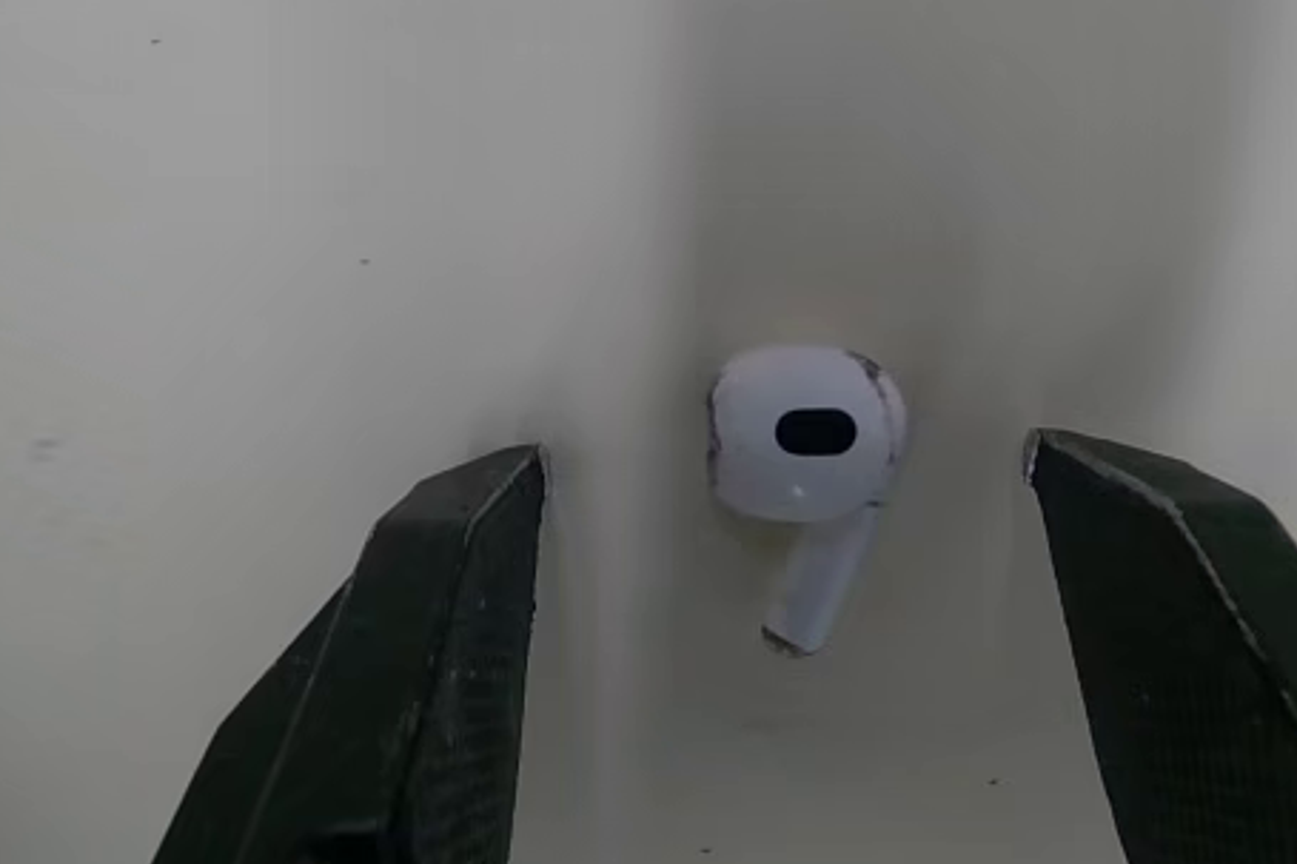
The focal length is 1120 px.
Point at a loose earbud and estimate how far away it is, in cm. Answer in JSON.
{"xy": [802, 440], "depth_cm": 9.8}
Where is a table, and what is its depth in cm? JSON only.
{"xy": [215, 18], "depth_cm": 9.0}
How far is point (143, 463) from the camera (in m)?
0.103
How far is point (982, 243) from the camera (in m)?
0.098
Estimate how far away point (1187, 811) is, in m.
0.073
